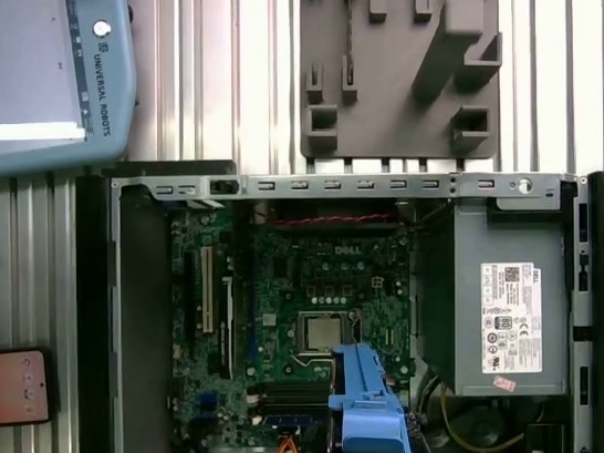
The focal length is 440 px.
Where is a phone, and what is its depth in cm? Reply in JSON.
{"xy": [17, 387], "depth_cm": 45.0}
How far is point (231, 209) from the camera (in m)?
0.439
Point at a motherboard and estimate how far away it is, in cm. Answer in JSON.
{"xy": [267, 294], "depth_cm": 44.8}
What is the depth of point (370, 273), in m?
0.448
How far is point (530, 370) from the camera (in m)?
0.307
